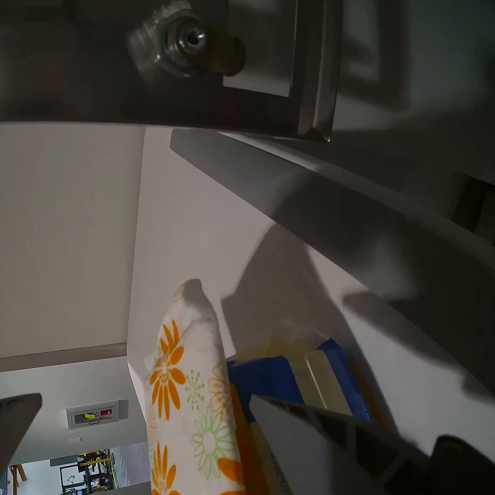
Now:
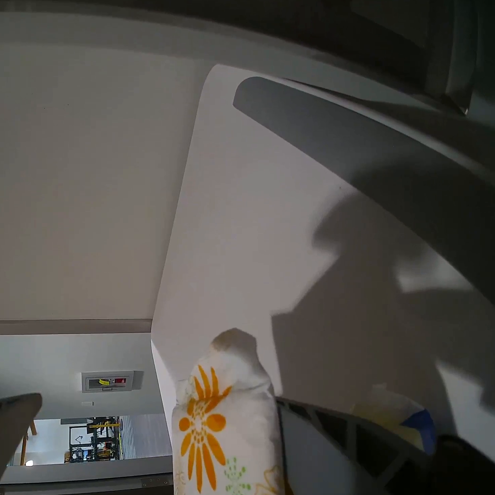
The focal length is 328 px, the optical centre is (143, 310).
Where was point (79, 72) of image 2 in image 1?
[35, 127]
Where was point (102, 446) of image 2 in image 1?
[96, 484]
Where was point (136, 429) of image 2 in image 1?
[128, 461]
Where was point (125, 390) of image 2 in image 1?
[111, 421]
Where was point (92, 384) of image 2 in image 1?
[78, 419]
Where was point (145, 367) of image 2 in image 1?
[128, 395]
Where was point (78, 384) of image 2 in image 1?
[64, 421]
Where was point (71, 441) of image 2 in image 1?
[63, 482]
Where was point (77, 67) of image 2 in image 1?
[32, 123]
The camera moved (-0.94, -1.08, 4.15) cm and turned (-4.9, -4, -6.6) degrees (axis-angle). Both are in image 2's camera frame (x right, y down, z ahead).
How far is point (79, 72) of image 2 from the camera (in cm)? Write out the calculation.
Same point in image 1: (35, 127)
Lens distortion: too large to triangulate
Depth ≈ 35.7 cm
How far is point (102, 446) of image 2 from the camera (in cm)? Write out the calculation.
Same point in image 1: (96, 484)
Lens distortion: too large to triangulate
Depth ≈ 456.9 cm
